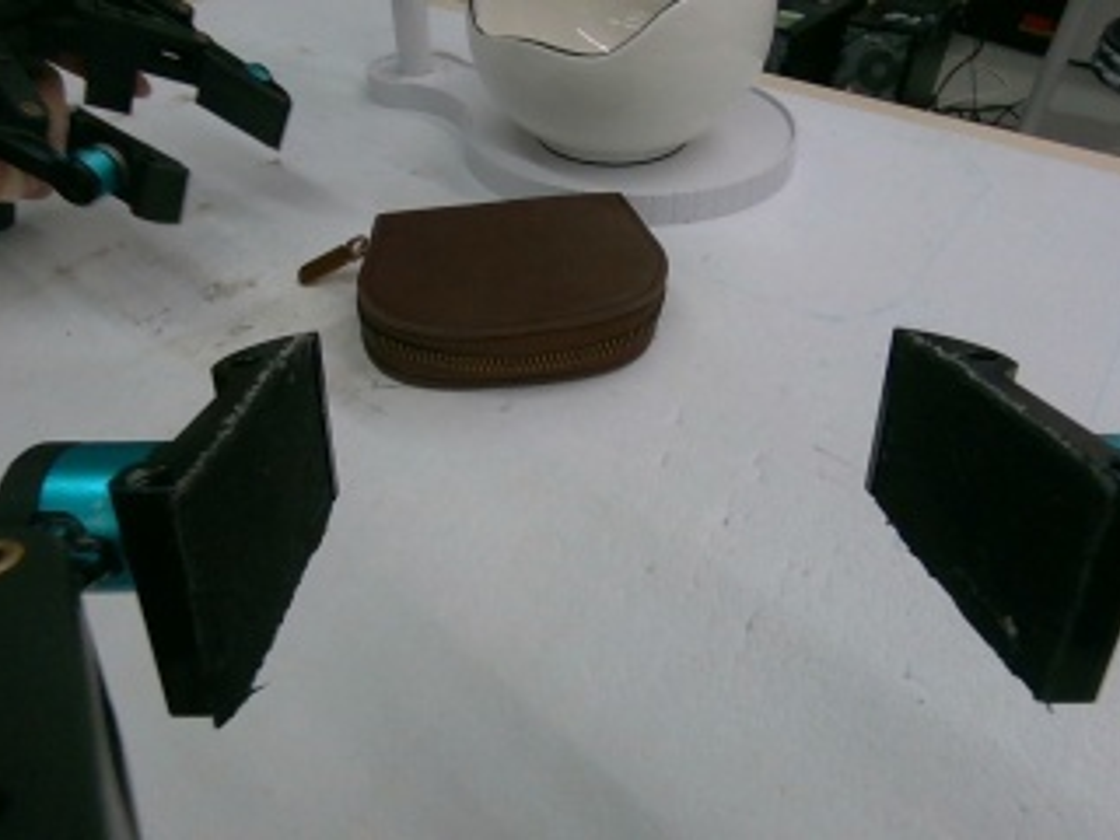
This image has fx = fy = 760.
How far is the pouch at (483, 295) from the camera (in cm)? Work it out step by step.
Physical size ≈ 10.1 cm
Opposite edges: (358, 308), (664, 277)
Apparent size = sqrt((664 - 358)^2 + (308 - 277)^2) = 308 px
Distance = focal length * physical size / apparent size = 760 * 10.1 / 308 = 24.9 cm
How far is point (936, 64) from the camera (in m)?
1.706
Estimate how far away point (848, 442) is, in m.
0.235
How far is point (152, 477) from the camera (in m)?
0.072
